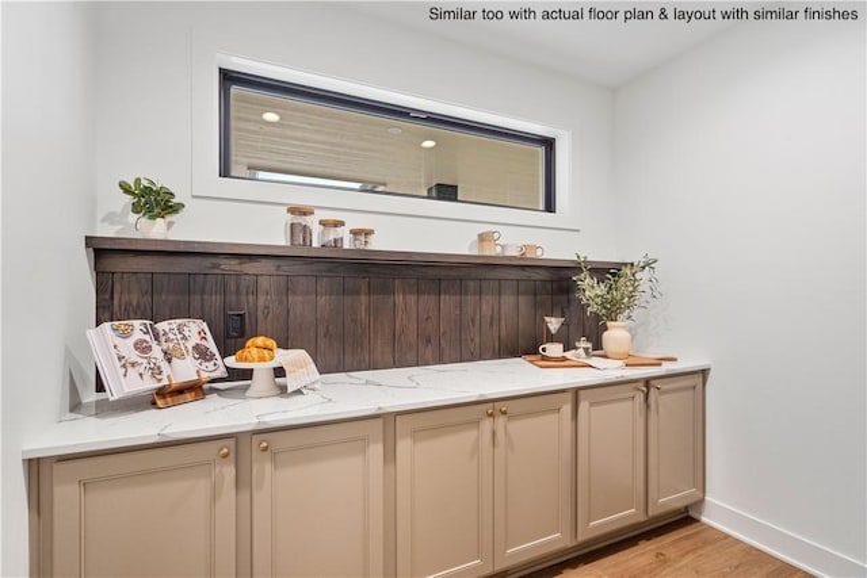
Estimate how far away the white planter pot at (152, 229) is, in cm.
155.4
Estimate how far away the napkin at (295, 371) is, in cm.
151.4
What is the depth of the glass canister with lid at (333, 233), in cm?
184.3
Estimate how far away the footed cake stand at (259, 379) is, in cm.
149.1
